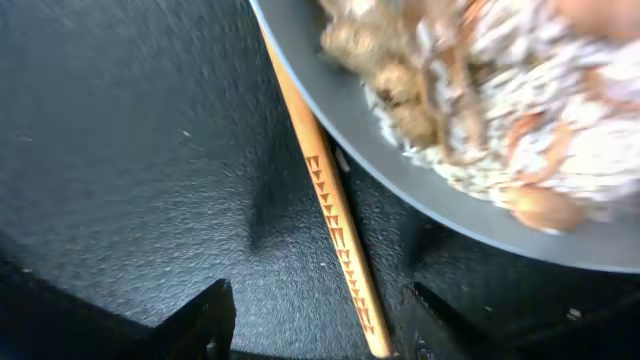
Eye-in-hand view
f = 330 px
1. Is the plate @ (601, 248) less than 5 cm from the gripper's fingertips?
no
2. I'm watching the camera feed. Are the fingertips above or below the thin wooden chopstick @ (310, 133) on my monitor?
below
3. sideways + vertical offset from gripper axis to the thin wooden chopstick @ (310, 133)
0.2 cm to the left, then 4.6 cm up
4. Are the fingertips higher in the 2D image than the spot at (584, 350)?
yes
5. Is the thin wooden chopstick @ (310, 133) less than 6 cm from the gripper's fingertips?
yes
